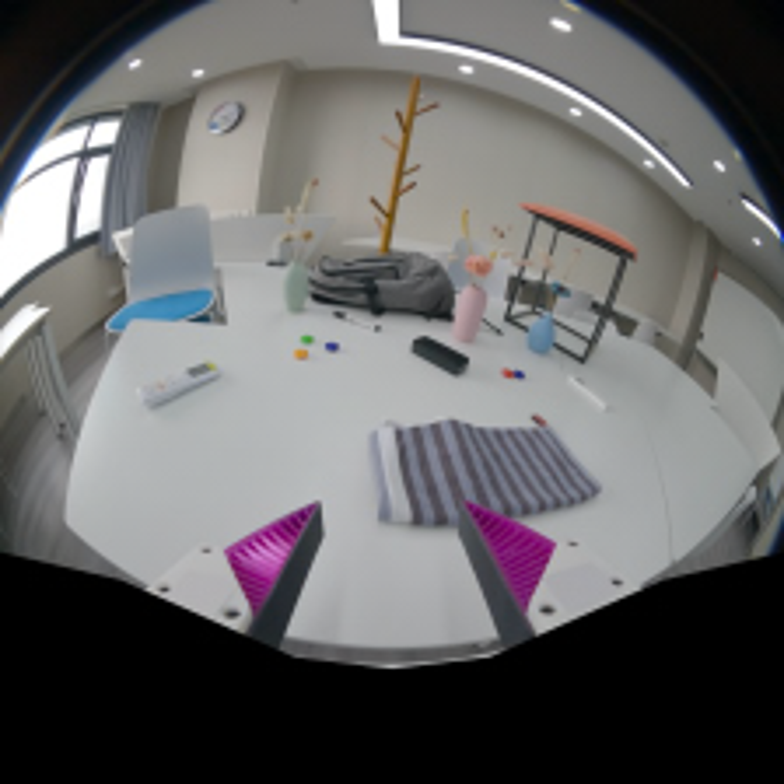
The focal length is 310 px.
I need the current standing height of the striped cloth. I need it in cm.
3 cm
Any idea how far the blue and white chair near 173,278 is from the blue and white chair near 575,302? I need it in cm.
287 cm
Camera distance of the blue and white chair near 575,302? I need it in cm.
227 cm
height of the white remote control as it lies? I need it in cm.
3 cm
